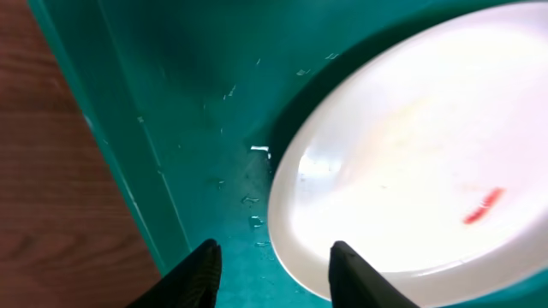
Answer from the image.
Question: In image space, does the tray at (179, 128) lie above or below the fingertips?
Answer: In the shot, the tray at (179, 128) is above the fingertips.

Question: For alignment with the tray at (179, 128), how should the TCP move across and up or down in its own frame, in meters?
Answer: To line the gripper up with the tray at (179, 128) in its own frame, it should move 0.044 m left and 0.026 m up.

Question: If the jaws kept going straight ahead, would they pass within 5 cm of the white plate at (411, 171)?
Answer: No

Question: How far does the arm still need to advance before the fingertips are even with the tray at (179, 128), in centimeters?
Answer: That'd be 5.1 cm.

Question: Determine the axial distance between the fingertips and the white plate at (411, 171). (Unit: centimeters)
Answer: That'd be 4.9 cm.

